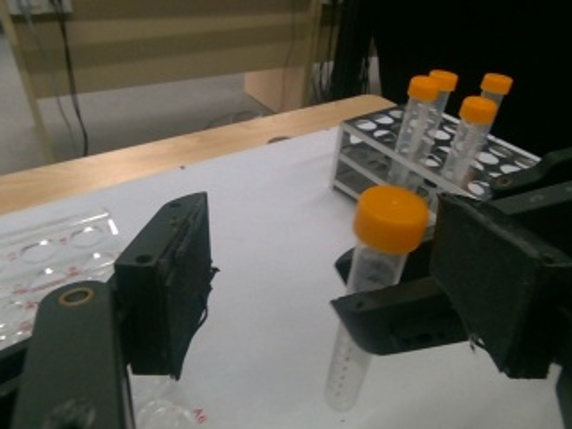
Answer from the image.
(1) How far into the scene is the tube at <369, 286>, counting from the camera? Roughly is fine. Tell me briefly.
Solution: It's roughly 13 centimetres from the lens.
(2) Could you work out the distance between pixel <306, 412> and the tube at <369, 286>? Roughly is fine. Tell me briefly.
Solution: They're about 12 centimetres apart.
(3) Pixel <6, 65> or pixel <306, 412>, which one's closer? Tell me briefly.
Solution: Looks like pixel <306, 412>.
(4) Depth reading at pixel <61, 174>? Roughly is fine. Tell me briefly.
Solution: Looks like 41 centimetres.
